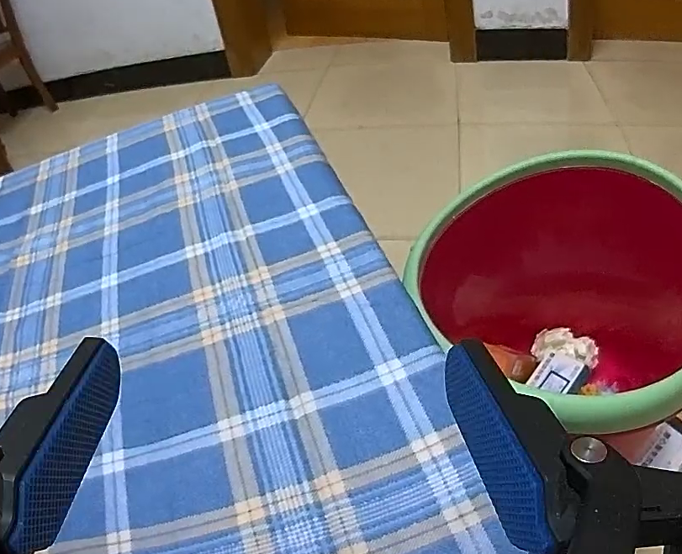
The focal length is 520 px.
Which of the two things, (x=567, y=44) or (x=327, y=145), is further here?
(x=567, y=44)

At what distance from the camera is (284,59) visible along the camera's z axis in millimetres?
2037

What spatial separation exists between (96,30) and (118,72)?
0.735 feet

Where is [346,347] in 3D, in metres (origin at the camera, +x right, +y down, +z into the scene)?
(0.003, 0.038, 0.279)

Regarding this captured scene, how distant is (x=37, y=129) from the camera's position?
79.67 inches

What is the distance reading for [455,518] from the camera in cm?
20.2

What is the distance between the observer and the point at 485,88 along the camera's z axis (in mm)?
1605

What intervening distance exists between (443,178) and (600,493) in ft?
4.182

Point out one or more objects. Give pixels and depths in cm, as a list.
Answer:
- table [165, 305]: 32.2 cm

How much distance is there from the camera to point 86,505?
0.739ft

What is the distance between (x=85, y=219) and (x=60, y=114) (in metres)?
2.095

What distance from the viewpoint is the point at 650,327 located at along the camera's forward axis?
1.420 feet

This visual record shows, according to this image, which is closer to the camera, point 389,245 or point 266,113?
point 266,113

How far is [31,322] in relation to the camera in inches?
12.91

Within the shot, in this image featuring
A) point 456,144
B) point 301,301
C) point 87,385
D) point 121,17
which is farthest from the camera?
point 121,17

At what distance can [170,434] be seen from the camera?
0.831 feet

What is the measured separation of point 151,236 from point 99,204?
8.9 cm

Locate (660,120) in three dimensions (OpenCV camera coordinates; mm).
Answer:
(1000, -437, 1333)
